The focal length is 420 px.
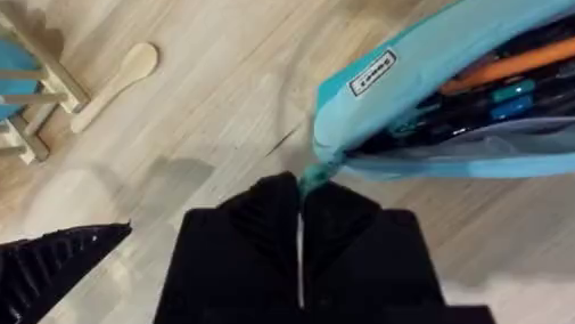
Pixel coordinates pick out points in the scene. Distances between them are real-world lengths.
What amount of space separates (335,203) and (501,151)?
119 mm

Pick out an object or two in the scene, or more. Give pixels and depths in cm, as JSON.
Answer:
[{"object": "bag", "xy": [520, 61], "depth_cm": 22.8}]

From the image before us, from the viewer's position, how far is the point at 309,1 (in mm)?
299

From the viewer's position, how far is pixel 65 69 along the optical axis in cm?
37.0

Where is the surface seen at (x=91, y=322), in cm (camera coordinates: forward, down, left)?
(40.9, 15.5, 18.9)

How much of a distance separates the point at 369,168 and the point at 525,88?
0.100m

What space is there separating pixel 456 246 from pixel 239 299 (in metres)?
0.232

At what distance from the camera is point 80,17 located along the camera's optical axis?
35.7 cm

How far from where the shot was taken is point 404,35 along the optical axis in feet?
0.814

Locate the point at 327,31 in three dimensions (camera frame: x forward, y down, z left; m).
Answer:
(0.299, -0.094, -0.029)

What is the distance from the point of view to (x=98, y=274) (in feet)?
1.302

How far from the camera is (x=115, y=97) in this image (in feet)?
1.177

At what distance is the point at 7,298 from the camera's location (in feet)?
0.698

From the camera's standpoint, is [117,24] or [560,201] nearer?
[560,201]

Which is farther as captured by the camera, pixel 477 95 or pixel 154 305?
pixel 154 305

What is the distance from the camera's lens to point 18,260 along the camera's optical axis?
8.50 inches

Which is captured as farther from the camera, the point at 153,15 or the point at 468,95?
the point at 153,15

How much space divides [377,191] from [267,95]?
11.1 cm
